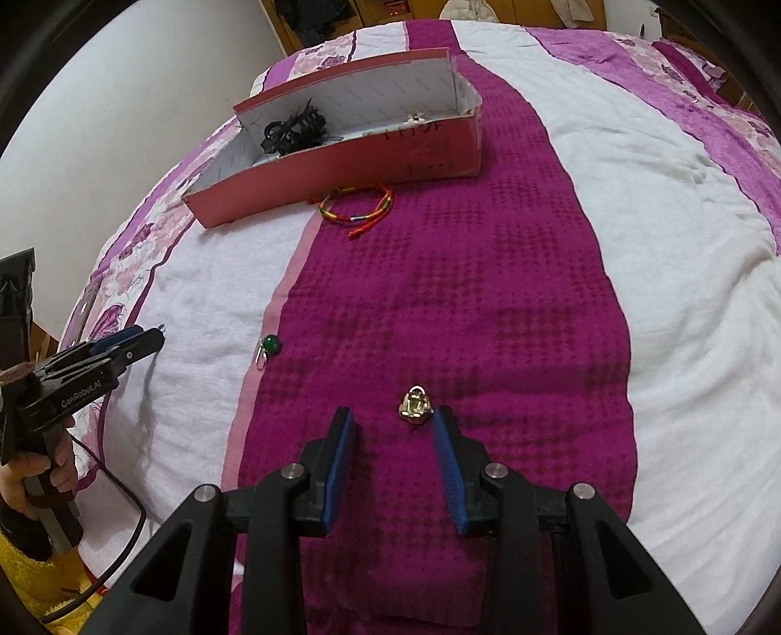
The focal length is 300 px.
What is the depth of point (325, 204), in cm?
20.6
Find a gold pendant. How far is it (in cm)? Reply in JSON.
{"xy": [415, 403], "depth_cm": 11.8}
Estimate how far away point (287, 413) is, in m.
0.132
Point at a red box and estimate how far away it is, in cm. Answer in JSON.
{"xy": [342, 171], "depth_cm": 19.4}
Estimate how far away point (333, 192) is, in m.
0.208
